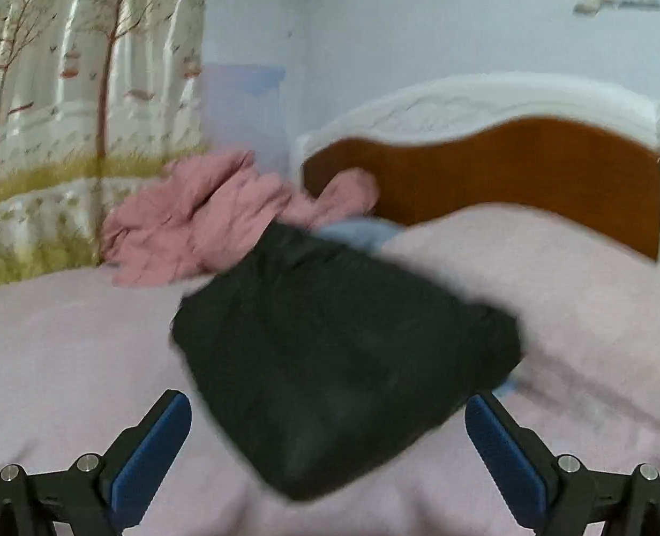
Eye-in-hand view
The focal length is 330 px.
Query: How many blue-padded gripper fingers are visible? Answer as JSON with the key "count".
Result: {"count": 2}
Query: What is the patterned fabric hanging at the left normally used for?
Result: It is a curtain, normally used to cover a window and block light.
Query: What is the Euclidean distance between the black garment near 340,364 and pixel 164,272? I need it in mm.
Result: ~746 millimetres
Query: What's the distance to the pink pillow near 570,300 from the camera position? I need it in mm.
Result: 277 millimetres from the camera.
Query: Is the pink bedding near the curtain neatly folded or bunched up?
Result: Bunched up
